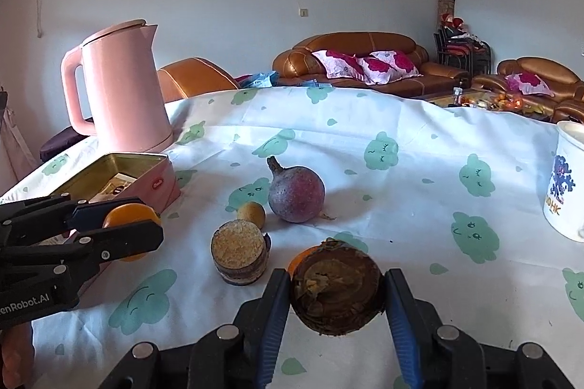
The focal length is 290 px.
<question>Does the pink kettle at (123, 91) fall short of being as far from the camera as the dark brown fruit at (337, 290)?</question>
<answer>no</answer>
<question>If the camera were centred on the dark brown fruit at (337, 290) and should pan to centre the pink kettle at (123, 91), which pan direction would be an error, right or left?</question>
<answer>right</answer>
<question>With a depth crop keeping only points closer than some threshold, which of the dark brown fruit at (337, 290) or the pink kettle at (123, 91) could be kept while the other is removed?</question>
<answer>the dark brown fruit</answer>
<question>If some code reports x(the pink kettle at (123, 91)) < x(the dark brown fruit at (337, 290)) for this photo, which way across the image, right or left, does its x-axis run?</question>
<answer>right</answer>
